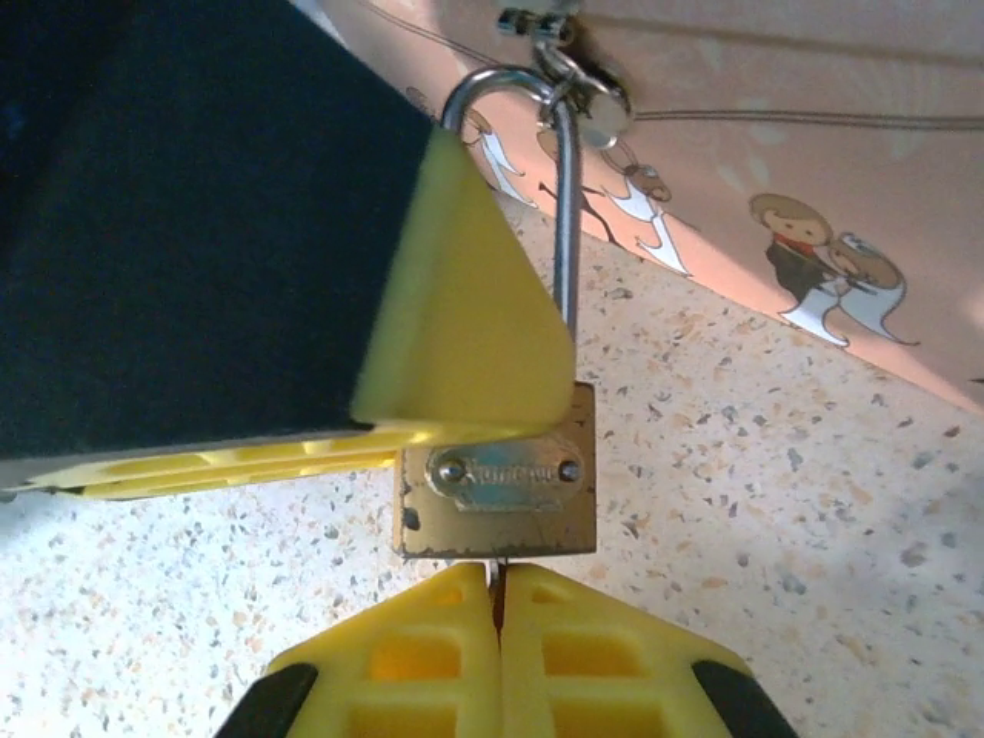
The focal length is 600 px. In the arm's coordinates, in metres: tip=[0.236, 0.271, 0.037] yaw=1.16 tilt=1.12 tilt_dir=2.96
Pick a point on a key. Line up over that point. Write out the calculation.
Key: at (495, 578)
Where the gripper would land: (503, 598)
Gap right in the image ≈ 0.003 m
Gap up in the image ≈ 0.001 m
Image right, in the arm's axes = (cos(yaw), sin(yaw)) = (cos(1.16), sin(1.16)) = (0.399, 0.917)
Image up, in the arm's axes = (-sin(yaw), cos(yaw)) = (-0.917, 0.399)
Move = gap right × image right + gap up × image up = 0.003 × (0.399, 0.917) + 0.001 × (-0.917, 0.399) = (0.000, 0.003) m
New position = tip + move = (0.236, 0.271) + (0.000, 0.003) = (0.236, 0.274) m
Length of the move = √(0.000² + 0.003²) = 0.003 m
Lined up before the move (within 0.02 m)? 0.003 < 0.02, so yes
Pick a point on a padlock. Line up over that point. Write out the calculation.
Padlock: at (495, 489)
Where the gripper would land: (503, 598)
Gap right in the image ≈ 0.007 m
Gap up in the image ≈ 0.011 m
Image right, in the arm's axes = (cos(yaw), sin(yaw)) = (cos(1.16), sin(1.16)) = (0.399, 0.917)
Image up, in the arm's axes = (-sin(yaw), cos(yaw)) = (-0.917, 0.399)
Move = gap right × image right + gap up × image up = 0.007 × (0.399, 0.917) + 0.011 × (-0.917, 0.399) = (-0.007, 0.011) m
New position = tip + move = (0.236, 0.271) + (-0.007, 0.011) = (0.229, 0.282) m
Length of the move = √((-0.007)² + 0.011²) = 0.013 m
Lined up before the move (within 0.02 m)? 0.013 < 0.02, so yes
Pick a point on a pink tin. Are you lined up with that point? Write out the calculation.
Pink tin: at (800, 139)
Where the gripper would land: (503, 598)
Gap right in the image ≈ 0.056 m
Gap up in the image ≈ 0.042 m
Image right, in the arm's axes = (cos(yaw), sin(yaw)) = (cos(1.16), sin(1.16)) = (0.399, 0.917)
Image up, in the arm's axes = (-sin(yaw), cos(yaw)) = (-0.917, 0.399)
Move = gap right × image right + gap up × image up = 0.056 × (0.399, 0.917) + 0.042 × (-0.917, 0.399) = (-0.016, 0.068) m
New position = tip + move = (0.236, 0.271) + (-0.016, 0.068) = (0.220, 0.339) m
Length of the move = √((-0.016)² + 0.068²) = 0.070 m
Lined up (within 0.02 m)? 0.070 ≥ 0.02, so no
